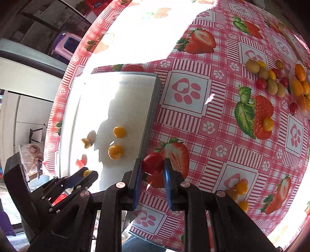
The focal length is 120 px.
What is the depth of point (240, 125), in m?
0.15
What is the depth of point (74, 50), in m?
0.93
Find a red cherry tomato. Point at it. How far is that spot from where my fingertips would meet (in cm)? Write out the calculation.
Where the fingertips would meet: pixel (153, 165), depth ≈ 12.9 cm
Red cherry tomato: pixel (152, 163), depth ≈ 11.2 cm
Forward = object depth - fingertip depth = 11.2 - 12.9 = -1.7 cm
Right of the fingertips ≈ 0.0 cm
Down from the fingertips ≈ -0.7 cm
Straight-line distance = √(forward² + right² + down²) = √((-1.7)² + 0.0² + (-0.7)²) = 1.8 cm
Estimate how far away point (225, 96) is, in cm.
15.6
